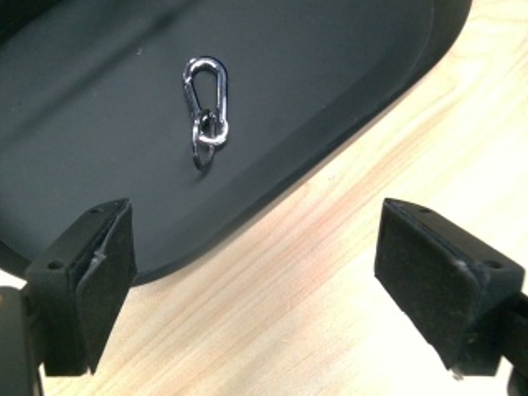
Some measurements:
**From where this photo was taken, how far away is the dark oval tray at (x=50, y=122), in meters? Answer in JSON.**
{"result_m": 0.182}

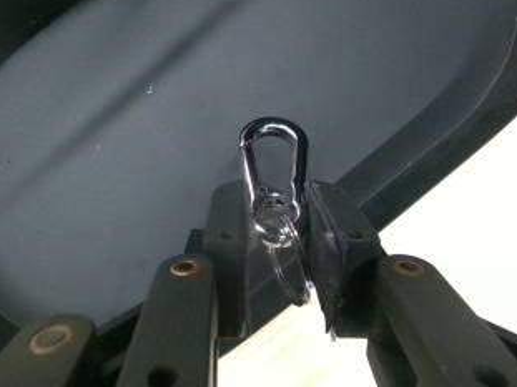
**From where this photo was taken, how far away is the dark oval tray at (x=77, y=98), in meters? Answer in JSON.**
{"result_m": 0.152}

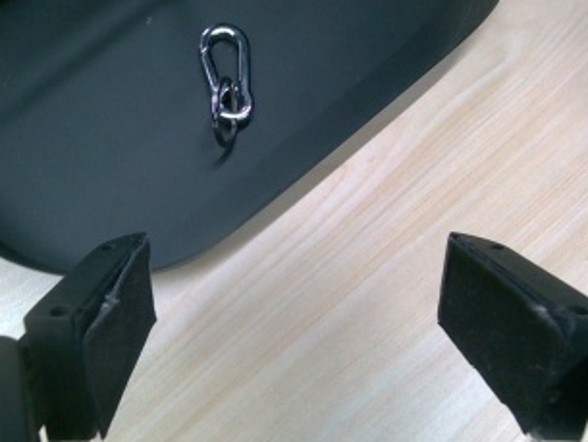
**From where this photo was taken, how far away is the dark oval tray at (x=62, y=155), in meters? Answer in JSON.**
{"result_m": 0.184}

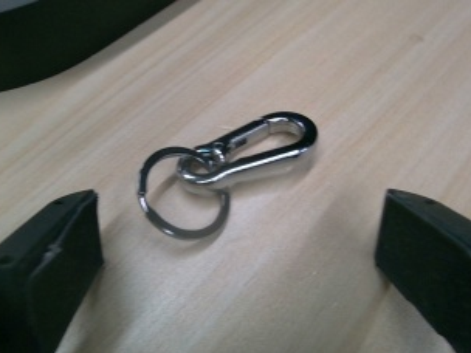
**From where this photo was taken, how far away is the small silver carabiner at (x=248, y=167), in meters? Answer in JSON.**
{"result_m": 0.108}

